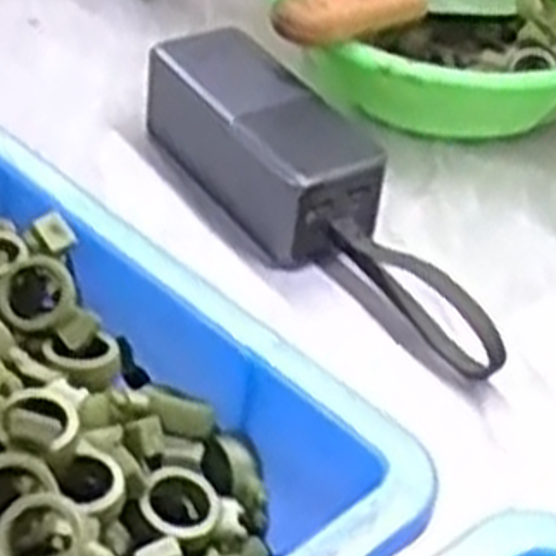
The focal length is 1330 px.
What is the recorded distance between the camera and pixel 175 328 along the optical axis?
46.4 centimetres

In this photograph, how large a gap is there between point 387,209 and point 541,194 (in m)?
0.09

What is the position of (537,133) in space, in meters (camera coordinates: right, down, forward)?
(0.132, -0.074, 0.682)

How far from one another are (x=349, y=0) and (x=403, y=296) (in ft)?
0.52

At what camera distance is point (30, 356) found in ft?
1.47

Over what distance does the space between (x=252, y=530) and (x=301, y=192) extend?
0.18 meters

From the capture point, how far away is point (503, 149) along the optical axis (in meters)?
0.68

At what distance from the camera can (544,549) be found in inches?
15.13

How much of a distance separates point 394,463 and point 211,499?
2.53 inches

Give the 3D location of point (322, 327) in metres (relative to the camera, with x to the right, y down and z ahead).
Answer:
(0.019, 0.021, 0.575)

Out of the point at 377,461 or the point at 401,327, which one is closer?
the point at 377,461

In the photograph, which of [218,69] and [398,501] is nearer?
[398,501]

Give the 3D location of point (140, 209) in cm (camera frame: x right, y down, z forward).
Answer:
(-6.3, -3.1, 61.0)

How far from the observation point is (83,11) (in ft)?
2.50

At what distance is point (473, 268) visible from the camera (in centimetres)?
61.8

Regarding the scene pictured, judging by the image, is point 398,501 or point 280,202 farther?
point 280,202

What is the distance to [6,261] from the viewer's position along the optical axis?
0.47 meters

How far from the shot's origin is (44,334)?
0.46m

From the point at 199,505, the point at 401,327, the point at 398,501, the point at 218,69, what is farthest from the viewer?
the point at 218,69

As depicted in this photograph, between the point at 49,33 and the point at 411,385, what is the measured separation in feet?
1.07

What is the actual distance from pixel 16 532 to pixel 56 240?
13.3cm

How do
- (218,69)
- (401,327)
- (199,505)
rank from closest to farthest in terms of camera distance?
(199,505) → (401,327) → (218,69)

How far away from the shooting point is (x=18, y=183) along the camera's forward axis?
0.51 meters
